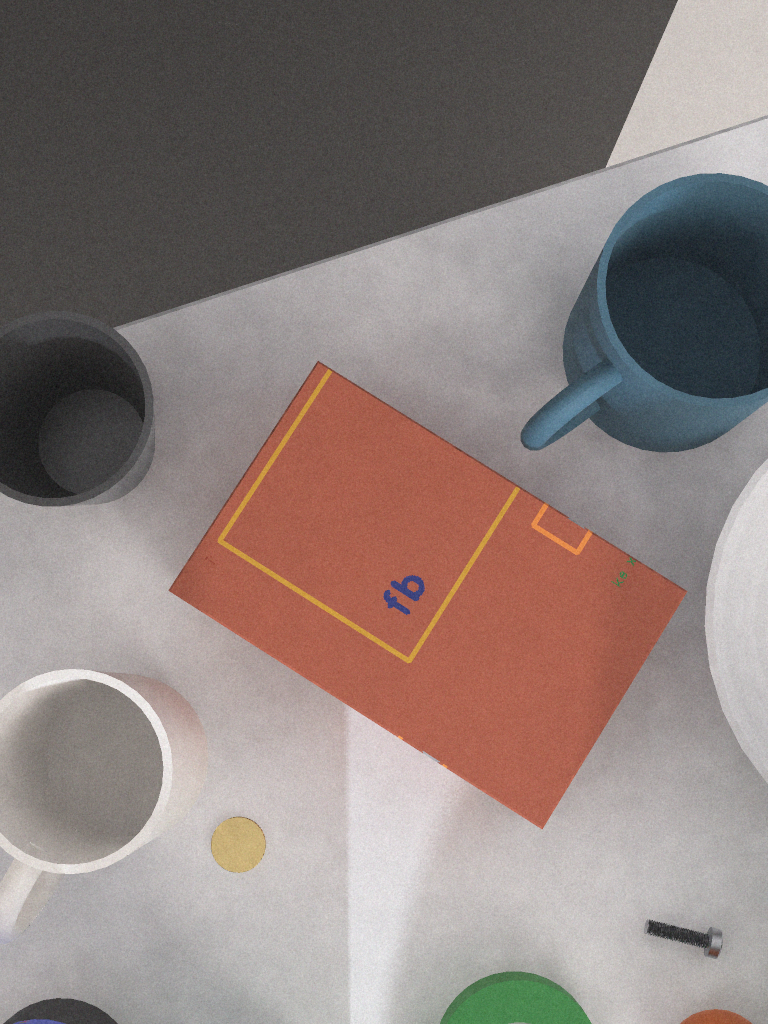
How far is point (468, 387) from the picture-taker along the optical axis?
62.8 cm

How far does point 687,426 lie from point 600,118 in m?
0.723

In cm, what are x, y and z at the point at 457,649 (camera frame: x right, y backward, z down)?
(2.6, -55.2, 4.9)

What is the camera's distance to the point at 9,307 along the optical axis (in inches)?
47.35

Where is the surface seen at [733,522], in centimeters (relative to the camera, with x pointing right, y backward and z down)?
(13.0, -57.5, 0.4)

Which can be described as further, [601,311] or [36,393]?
[36,393]

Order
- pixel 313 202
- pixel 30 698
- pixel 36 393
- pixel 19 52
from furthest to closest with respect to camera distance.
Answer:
pixel 313 202, pixel 19 52, pixel 36 393, pixel 30 698

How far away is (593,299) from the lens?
0.541 meters

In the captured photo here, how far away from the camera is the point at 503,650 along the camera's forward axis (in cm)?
55.2

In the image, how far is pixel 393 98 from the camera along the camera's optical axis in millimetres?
1043

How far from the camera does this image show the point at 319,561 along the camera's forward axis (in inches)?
21.87

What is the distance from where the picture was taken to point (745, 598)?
1.965 ft

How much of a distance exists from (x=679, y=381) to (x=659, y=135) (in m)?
1.035

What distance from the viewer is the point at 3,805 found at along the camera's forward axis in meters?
0.522

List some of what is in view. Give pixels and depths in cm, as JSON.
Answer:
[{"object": "bolt", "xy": [688, 936], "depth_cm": 59.5}]

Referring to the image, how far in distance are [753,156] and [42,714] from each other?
36.3 cm

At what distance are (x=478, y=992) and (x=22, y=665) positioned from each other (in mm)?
218

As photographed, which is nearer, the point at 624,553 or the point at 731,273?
the point at 624,553
